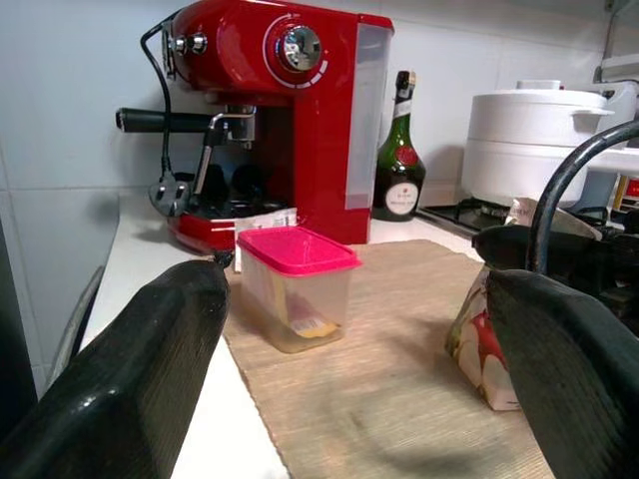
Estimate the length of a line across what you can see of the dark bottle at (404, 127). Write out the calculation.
Real span ≈ 23.6 cm
Edges: (396, 220), (410, 72)
Span in the image = sqrt((410 - 396)^2 + (220 - 72)^2) = 149 px
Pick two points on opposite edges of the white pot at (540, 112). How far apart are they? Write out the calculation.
Real span ≈ 7.7 cm
Edges: (538, 144), (542, 90)
Span in the image = sqrt((542 - 538)^2 + (144 - 90)^2) = 54 px
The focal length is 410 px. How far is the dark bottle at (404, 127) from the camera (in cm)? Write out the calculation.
Distance = focal length * real span / span in the image = 410 * 23.6 / 149 = 64.9 cm
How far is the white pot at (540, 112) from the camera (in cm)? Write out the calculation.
Distance = focal length * real span / span in the image = 410 * 7.7 / 54 = 58.5 cm
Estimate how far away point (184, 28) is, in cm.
42.3
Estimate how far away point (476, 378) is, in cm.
24.9
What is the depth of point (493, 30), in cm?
80.1
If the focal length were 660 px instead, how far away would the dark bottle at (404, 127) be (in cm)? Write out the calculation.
Distance = focal length * real span / span in the image = 660 * 23.6 / 149 = 104.5 cm
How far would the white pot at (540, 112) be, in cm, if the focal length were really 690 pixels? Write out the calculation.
Distance = focal length * real span / span in the image = 690 * 7.7 / 54 = 98.4 cm
